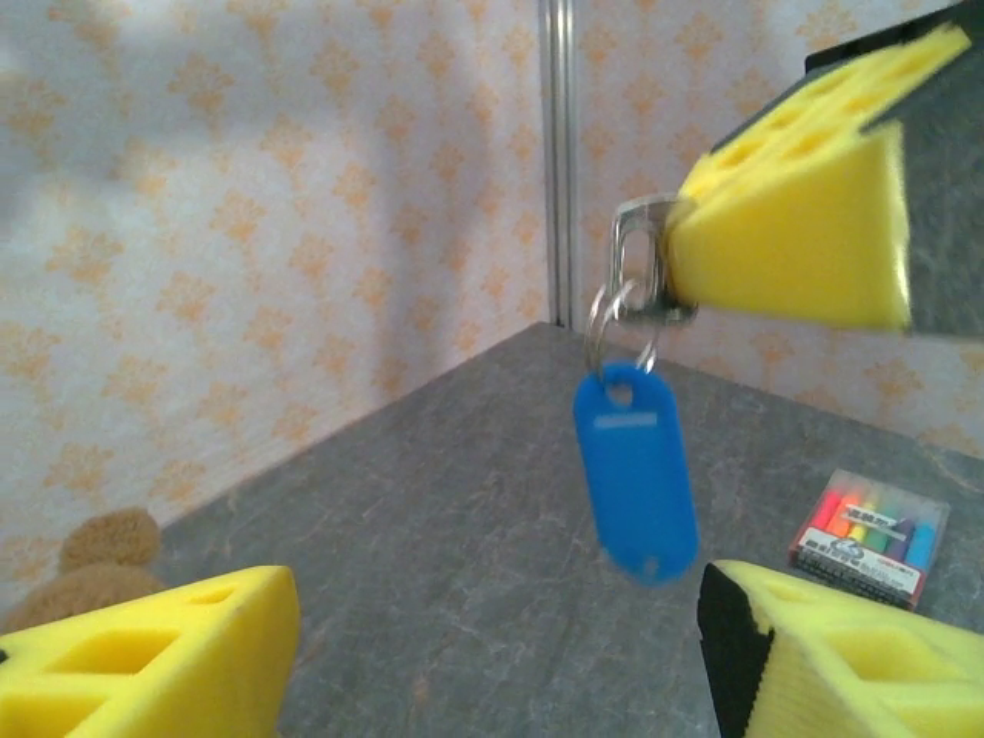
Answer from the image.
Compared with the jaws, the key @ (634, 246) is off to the right.
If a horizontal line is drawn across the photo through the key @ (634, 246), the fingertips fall below it.
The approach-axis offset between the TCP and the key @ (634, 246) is 46 millimetres.
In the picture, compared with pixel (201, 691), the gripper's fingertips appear higher.
